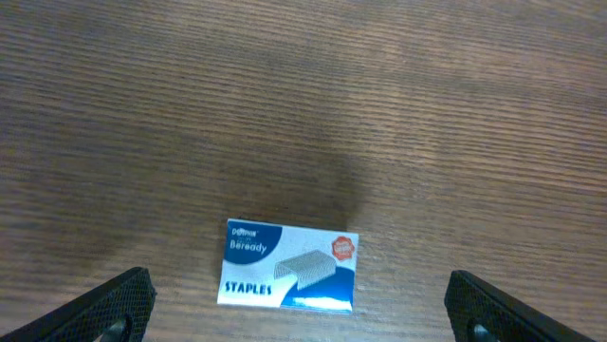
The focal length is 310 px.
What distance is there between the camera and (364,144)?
0.468 feet

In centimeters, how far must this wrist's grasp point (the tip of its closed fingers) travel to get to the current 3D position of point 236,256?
3.1

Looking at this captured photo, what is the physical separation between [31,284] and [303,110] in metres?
0.127

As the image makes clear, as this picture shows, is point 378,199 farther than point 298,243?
Yes

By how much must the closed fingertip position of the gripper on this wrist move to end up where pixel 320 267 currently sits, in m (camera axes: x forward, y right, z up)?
(0.023, 0.008, -0.002)

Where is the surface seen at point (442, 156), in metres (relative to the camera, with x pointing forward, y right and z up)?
(0.148, 0.068, 0.007)

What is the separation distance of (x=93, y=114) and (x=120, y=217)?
1.75 inches

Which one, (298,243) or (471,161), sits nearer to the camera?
(298,243)

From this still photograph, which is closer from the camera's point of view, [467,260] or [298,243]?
[298,243]

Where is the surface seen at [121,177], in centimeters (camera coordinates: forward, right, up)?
(12.5, -7.3, -0.3)

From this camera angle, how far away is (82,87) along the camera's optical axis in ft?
0.419

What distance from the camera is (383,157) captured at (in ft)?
0.470

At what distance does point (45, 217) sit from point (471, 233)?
0.601 feet

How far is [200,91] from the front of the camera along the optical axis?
0.135 m

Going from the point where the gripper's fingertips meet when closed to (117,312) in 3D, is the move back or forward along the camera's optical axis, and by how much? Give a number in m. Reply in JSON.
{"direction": "back", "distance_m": 0.017}

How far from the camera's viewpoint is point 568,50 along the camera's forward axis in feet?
0.548

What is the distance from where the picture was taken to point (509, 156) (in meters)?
0.153

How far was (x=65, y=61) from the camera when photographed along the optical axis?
128 millimetres

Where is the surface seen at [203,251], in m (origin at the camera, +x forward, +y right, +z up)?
(0.126, -0.040, -0.033)

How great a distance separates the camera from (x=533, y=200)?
15.2cm

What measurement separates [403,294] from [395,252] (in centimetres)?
1.9

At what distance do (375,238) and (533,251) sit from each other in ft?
0.267

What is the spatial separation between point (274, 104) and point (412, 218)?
8.2 centimetres

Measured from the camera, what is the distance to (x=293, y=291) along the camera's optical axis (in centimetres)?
11.5

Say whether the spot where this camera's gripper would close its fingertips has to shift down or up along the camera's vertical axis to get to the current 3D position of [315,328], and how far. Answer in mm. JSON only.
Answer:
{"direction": "down", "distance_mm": 32}
